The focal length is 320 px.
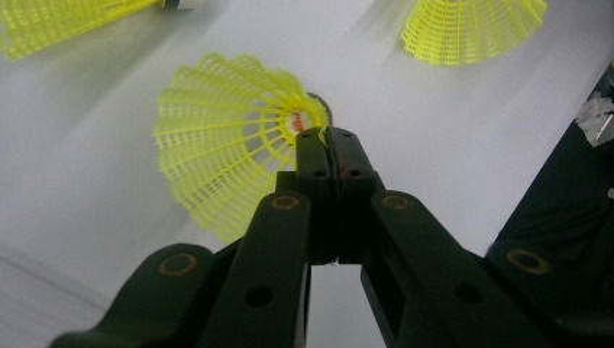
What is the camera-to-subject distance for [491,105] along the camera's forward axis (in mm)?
214

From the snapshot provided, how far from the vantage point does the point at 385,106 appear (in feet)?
0.62

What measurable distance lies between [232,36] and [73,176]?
3.90 inches

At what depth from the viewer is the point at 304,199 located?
0.08m

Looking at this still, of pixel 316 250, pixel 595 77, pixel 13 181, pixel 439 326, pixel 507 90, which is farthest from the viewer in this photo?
pixel 595 77

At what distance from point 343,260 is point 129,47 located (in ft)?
0.44

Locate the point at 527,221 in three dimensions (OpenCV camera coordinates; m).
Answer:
(0.216, 0.046, 0.305)

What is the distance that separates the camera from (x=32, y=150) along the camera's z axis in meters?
0.14

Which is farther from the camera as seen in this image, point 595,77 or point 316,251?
point 595,77

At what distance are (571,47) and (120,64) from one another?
299 millimetres

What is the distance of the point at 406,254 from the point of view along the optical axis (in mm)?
62

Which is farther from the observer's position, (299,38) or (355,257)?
(299,38)

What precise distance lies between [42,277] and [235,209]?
0.09 m

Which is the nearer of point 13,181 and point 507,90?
point 13,181

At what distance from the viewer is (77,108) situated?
13.9 cm

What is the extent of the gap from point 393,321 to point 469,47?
0.585ft

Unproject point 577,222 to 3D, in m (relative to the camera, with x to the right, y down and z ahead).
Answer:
(0.271, 0.048, 0.313)

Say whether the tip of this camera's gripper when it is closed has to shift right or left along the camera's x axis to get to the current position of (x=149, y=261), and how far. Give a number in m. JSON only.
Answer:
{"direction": "left", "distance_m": 0.035}

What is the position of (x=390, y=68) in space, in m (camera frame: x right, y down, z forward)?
(0.049, -0.063, 0.187)

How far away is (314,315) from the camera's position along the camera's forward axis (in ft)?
0.61

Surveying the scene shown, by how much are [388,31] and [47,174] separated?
0.19 m

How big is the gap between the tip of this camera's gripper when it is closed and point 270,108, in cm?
6.9

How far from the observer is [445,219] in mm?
211

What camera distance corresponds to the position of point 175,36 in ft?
0.49

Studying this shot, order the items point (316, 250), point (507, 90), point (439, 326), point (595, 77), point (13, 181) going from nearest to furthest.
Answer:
point (439, 326), point (316, 250), point (13, 181), point (507, 90), point (595, 77)

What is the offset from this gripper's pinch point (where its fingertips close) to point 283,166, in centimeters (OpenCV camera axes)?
(-1.8, 0.0, 6.1)

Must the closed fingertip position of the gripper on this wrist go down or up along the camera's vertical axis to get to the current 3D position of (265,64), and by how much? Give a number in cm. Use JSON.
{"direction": "up", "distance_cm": 5.2}
